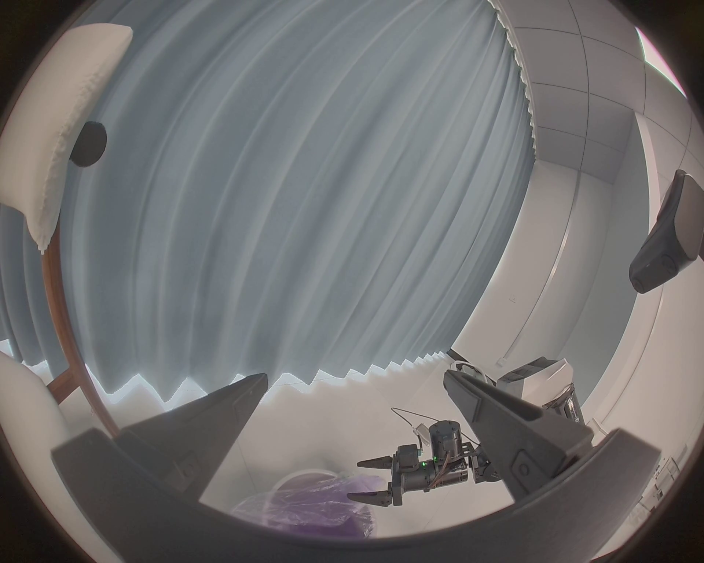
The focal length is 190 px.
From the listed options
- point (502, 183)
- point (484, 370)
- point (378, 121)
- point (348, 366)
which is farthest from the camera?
point (484, 370)

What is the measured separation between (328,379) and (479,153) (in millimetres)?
1477

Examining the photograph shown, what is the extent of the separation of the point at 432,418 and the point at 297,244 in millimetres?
1202

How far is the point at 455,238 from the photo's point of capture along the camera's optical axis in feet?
3.311

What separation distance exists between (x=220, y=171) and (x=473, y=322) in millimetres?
2423

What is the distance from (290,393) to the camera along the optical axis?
74.7 centimetres

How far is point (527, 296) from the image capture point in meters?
1.589

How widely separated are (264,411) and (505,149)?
2.071m

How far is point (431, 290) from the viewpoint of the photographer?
109.8 cm

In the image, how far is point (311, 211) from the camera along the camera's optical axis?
20.83 inches

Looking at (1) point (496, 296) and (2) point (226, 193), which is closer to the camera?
(2) point (226, 193)

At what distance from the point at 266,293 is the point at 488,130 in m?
1.390

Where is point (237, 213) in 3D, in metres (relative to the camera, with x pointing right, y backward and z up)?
(-0.268, -0.386, 0.160)

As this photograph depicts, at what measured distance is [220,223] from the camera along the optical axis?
0.397 m

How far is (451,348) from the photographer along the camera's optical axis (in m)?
2.041

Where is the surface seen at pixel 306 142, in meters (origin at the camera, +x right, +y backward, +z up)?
(-0.123, -0.430, 0.371)

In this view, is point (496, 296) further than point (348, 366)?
Yes

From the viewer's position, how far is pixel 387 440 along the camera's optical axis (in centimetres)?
70.1

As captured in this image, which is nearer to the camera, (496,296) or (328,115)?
(328,115)

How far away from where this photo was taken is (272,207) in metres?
0.456

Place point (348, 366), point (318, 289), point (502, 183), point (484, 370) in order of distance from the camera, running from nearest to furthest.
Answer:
point (318, 289) < point (348, 366) < point (502, 183) < point (484, 370)

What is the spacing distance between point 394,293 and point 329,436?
2.206 feet

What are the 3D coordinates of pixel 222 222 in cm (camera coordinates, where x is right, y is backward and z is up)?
(-31.6, -39.6, 14.4)
